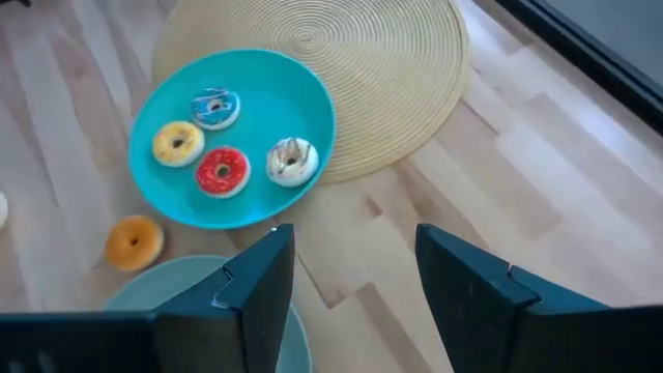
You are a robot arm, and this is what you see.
Question: Suppose the round teal plate near (280, 88) gets the label 'smaller item' and the small pale cream donut near (293, 160) gets 'larger item'. Is that labeling mistaken?
Answer: yes

Question: Hit the red donut near (224, 169) sideways toward the farthest side edge of the frame. Which way is that, right or left?
Answer: right

Question: Would it be wrong to call the red donut near (224, 169) the larger one compared with the round teal plate near (280, 88)?
Answer: yes

